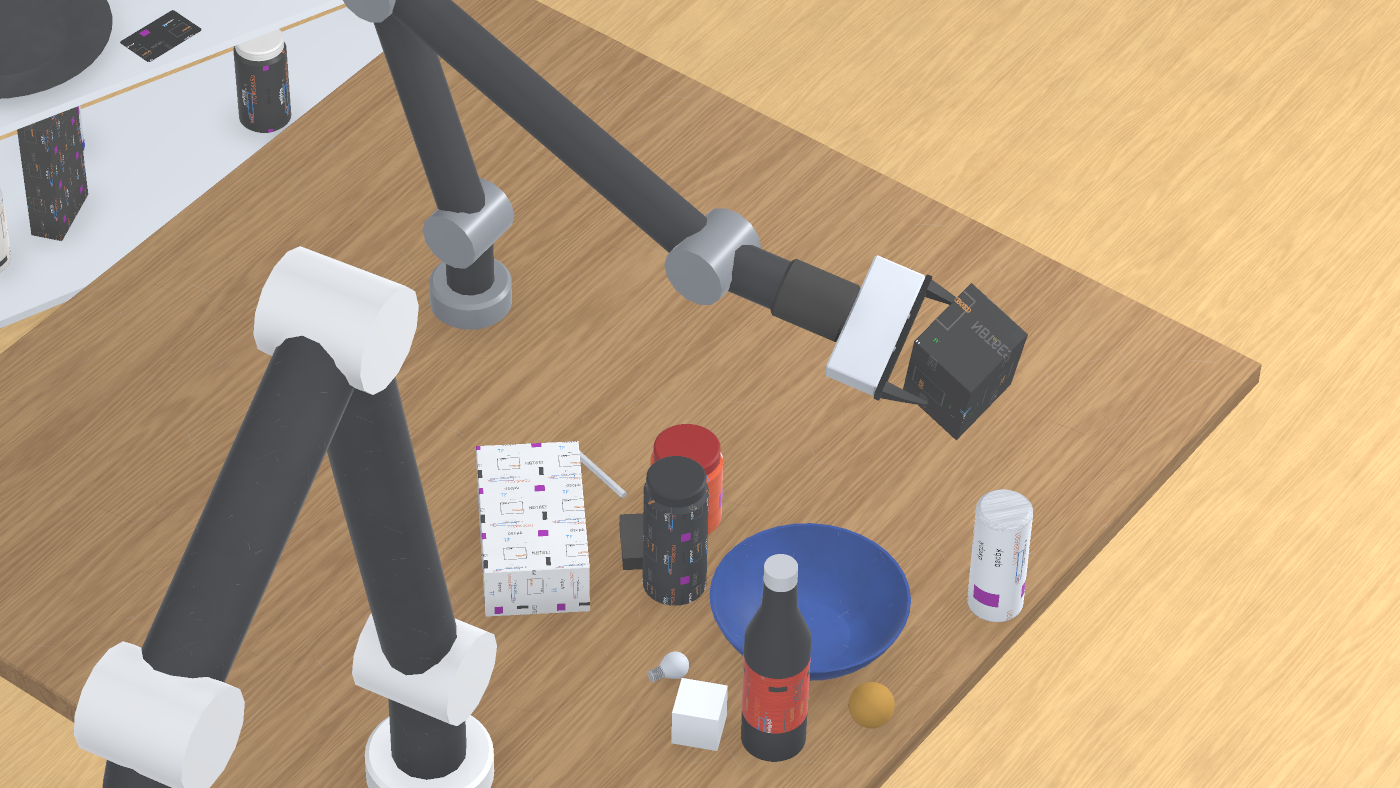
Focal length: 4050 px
Input: Camera distance of pixel x=201, y=773? In m, please. Leave out the unit.
Output: 3.06
Input: Does the jar at x=675, y=530 lie beyond 2 meters of the camera?
Output: Yes
Input: How far from the camera would you say the bulb at x=670, y=667 is? In m, please. Leave out the unit.
Output: 3.75
